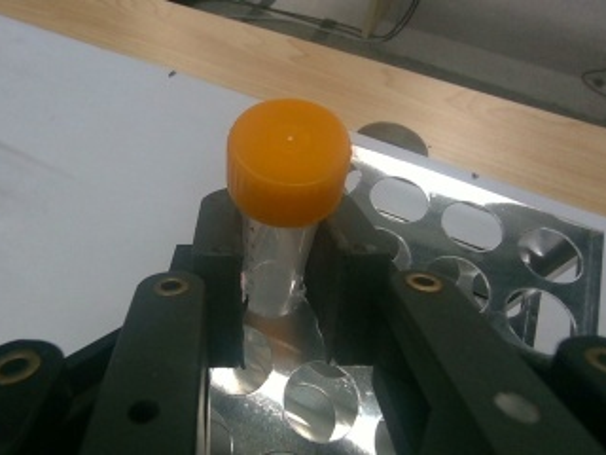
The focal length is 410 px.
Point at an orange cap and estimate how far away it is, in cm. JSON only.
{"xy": [290, 150], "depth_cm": 6.0}
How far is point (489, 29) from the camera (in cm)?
149.4
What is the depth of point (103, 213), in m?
0.222
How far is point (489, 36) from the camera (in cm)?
147.1
